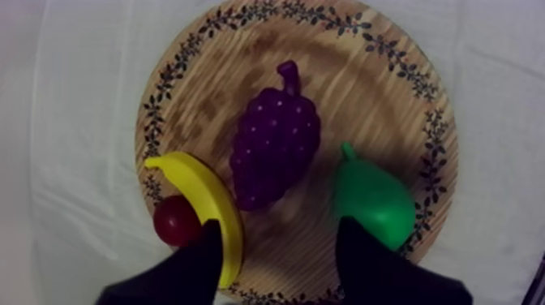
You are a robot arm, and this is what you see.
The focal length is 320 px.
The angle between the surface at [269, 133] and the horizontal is 2°.
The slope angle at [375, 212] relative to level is 11°.
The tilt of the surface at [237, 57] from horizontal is 10°.
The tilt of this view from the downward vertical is 17°.
